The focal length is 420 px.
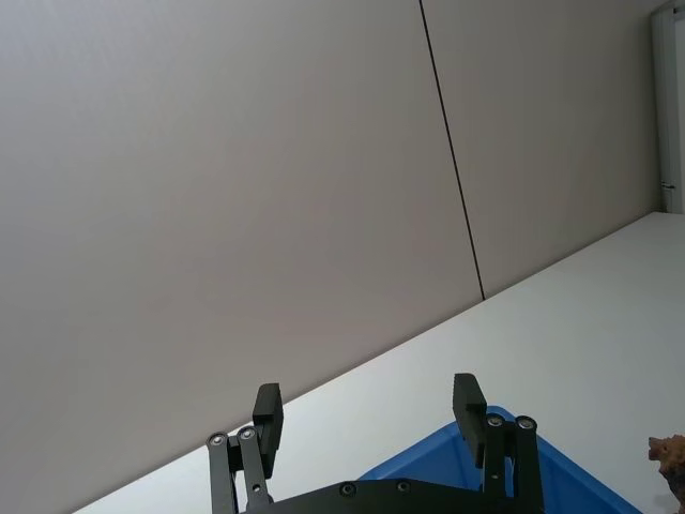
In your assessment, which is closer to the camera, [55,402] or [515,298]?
[55,402]

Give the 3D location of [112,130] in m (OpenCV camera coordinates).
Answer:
(-0.247, -0.129, 0.447)

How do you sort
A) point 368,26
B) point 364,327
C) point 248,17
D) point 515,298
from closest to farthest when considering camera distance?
point 248,17, point 368,26, point 364,327, point 515,298

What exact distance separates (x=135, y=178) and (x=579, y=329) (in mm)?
579

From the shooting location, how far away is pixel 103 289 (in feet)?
1.530

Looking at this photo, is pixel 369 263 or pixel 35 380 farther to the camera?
pixel 369 263

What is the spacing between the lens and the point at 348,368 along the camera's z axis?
613mm

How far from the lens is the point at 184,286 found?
0.501 meters

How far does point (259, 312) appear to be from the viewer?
543mm

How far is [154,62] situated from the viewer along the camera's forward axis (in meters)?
0.453

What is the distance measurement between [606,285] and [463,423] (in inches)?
22.80

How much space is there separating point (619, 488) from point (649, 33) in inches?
29.45

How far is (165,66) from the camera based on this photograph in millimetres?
457

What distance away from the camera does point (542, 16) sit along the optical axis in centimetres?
63.6

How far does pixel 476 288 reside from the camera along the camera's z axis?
26.73 inches

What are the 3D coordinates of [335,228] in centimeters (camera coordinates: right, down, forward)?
(-1.2, -3.0, 56.5)

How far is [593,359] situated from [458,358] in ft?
0.521

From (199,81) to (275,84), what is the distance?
0.287 ft

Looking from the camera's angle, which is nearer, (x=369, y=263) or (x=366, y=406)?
(x=366, y=406)

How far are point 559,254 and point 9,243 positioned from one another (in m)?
0.788

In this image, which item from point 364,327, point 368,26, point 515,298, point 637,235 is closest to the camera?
point 368,26

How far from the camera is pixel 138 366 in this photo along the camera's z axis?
49.4cm

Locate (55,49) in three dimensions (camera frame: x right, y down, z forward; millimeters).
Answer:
(-289, -201, 417)
